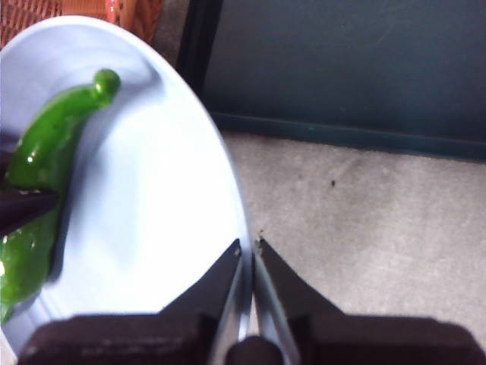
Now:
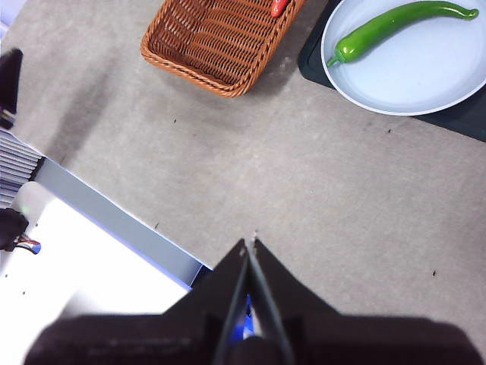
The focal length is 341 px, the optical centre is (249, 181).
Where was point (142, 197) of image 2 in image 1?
hidden
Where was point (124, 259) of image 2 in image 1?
out of view
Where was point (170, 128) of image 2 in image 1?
hidden
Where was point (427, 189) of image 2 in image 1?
[430, 283]
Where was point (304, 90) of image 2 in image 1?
hidden
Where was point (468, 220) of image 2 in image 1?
out of view
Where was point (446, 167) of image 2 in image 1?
[452, 234]
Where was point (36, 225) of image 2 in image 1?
out of view
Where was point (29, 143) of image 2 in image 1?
out of view
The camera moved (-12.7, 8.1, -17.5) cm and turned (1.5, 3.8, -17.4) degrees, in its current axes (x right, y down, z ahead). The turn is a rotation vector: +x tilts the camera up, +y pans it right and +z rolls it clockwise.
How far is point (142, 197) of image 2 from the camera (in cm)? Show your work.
Same point in image 1: hidden, so can't triangulate
Estimated depth ≈ 50.0 cm
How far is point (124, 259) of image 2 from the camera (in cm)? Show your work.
Same point in image 1: out of view, so can't triangulate
Estimated depth ≈ 50.2 cm
